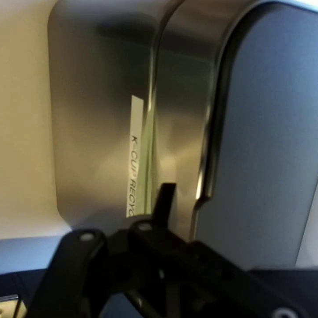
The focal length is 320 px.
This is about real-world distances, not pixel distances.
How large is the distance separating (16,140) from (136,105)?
0.555ft

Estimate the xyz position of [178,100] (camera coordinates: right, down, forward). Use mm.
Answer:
(10, -30, 164)

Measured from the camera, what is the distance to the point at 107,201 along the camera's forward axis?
0.827ft

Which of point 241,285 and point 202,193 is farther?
point 202,193

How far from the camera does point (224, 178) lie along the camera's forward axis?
161 millimetres

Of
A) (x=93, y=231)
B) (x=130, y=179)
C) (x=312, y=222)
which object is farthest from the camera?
(x=312, y=222)

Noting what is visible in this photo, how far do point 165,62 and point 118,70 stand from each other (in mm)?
50

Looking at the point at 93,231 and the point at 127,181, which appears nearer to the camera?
the point at 93,231

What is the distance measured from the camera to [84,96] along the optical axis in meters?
0.257

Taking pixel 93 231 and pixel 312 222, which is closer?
pixel 93 231

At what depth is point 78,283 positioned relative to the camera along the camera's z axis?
0.090 meters

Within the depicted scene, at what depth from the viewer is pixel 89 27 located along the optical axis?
236mm

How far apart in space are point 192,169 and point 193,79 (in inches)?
1.73

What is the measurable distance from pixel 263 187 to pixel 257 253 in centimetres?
5.1

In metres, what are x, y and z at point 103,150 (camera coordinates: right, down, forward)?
(-0.040, -0.006, 0.245)

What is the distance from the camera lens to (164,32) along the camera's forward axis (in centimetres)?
16.9

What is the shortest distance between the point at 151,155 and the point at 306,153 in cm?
10.0

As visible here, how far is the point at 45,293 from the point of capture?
88 mm

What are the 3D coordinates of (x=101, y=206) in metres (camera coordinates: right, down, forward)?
(-0.044, 0.037, 0.264)

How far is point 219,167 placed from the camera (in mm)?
156

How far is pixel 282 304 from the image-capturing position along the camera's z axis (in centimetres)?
6.9

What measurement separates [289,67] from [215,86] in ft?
0.156

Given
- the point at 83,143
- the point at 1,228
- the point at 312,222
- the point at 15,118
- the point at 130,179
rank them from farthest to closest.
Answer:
the point at 312,222 → the point at 1,228 → the point at 15,118 → the point at 83,143 → the point at 130,179
